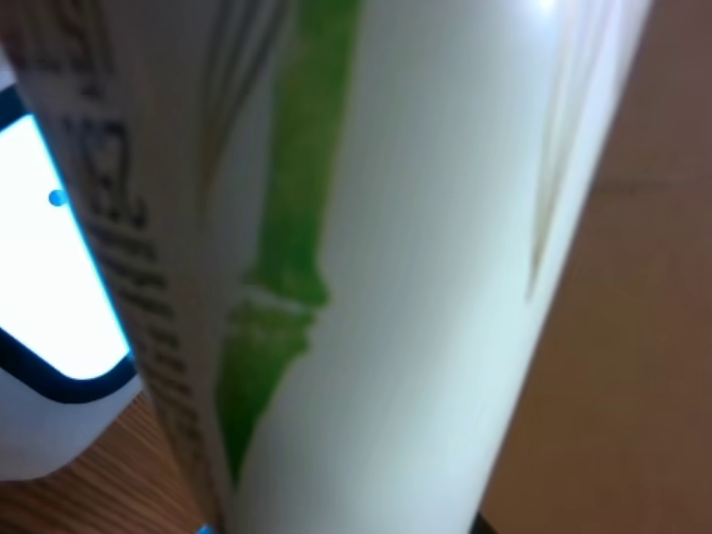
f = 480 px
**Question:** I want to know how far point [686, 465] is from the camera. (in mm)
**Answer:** 284 mm.

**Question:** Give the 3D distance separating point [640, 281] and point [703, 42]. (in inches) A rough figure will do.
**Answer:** 4 in.

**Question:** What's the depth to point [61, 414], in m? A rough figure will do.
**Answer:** 0.12 m.

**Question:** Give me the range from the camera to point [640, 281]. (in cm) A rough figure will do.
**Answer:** 22 cm.

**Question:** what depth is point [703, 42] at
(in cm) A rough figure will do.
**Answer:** 15 cm.

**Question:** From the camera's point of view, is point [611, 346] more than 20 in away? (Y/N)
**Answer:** N.

